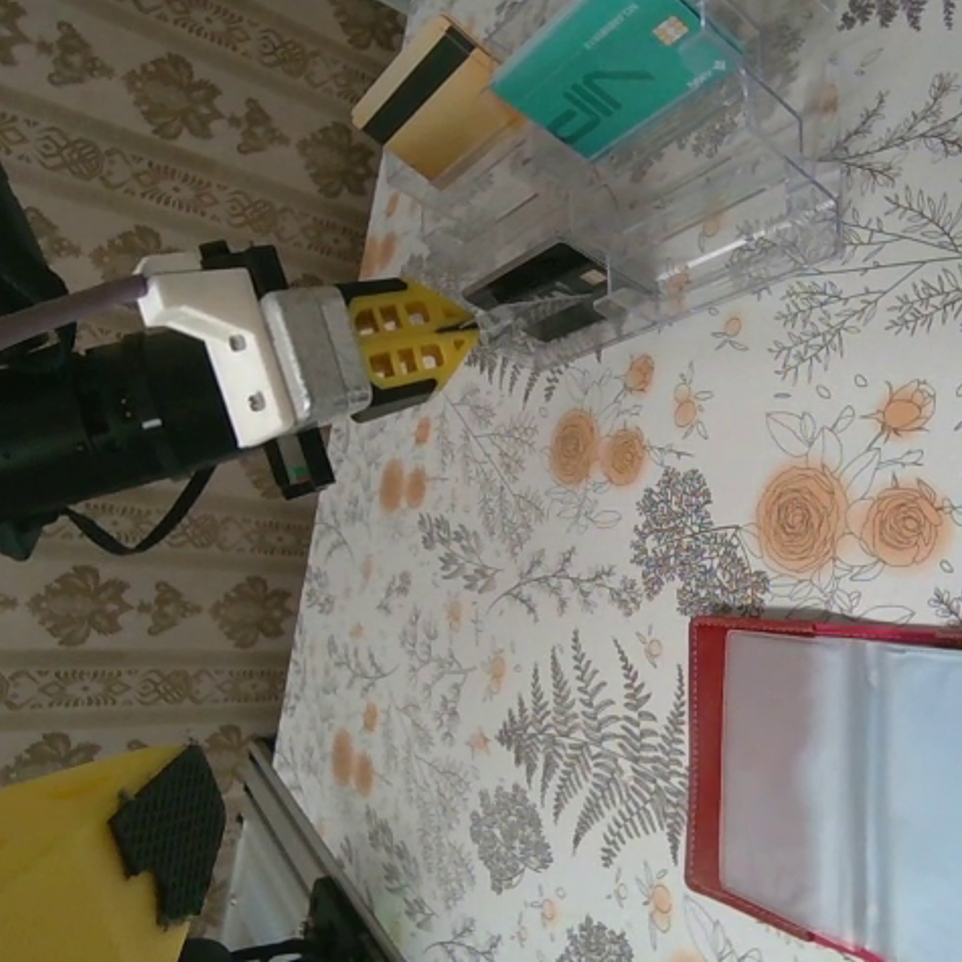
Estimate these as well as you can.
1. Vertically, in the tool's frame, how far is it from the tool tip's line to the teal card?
Relative to where the jaws point in the wrist view, the teal card is 0.090 meters up.
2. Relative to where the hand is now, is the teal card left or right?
To line up with the teal card, the gripper must shift right.
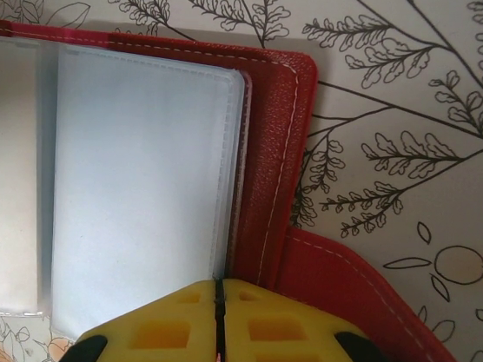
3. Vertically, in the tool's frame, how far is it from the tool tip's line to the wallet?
Relative to where the jaws point in the wrist view, the wallet is 0.012 meters up.
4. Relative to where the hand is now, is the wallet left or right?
To line up with the wallet, the gripper must shift right.
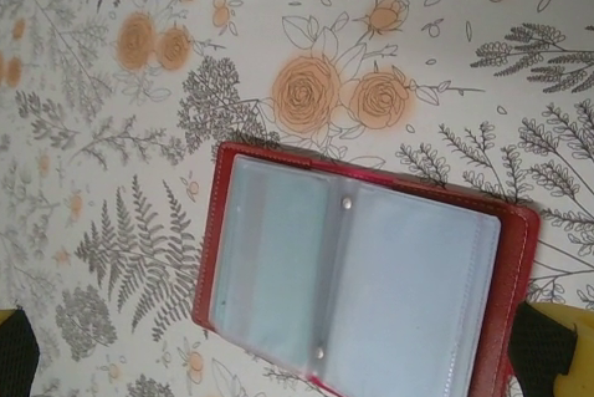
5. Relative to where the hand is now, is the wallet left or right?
To line up with the wallet, the gripper must shift right.
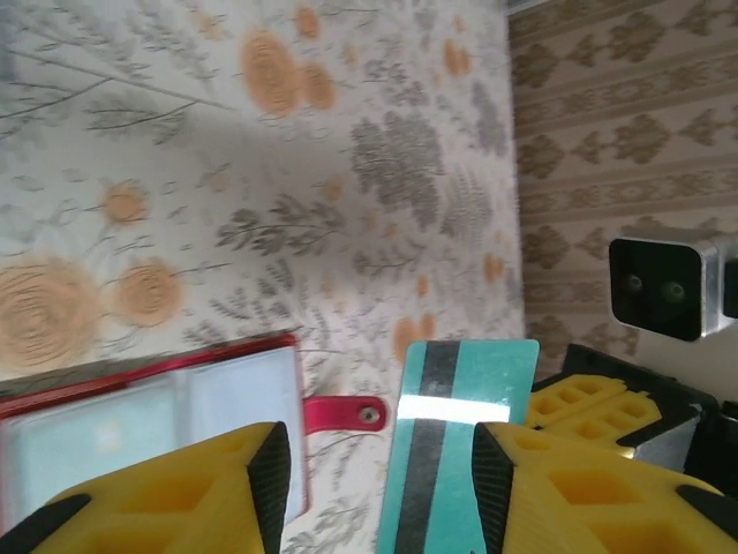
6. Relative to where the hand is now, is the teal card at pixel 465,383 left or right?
To line up with the teal card at pixel 465,383, the gripper must shift right.
